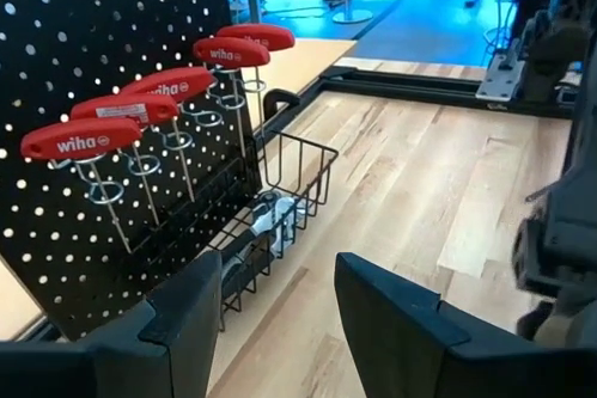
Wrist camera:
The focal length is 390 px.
the red handle @ [78, 139] distance from the red T-handled key @ [232, 51]	0.16 meters
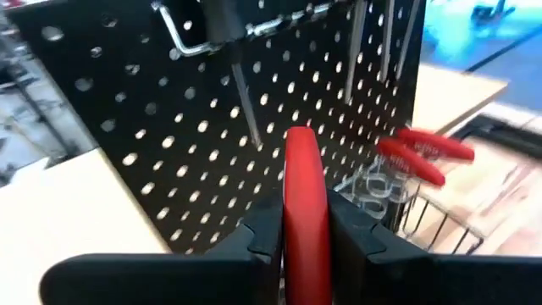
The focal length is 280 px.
the red T-handled key @ [405, 160] distance from the red handle @ [307, 257]	0.23 meters
